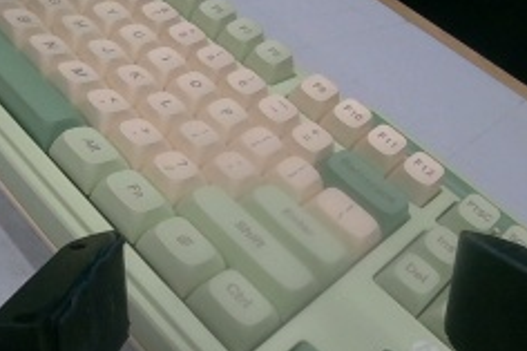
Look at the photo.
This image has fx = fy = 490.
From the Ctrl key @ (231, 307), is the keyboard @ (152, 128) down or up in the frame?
up
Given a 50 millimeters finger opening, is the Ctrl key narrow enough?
Yes.
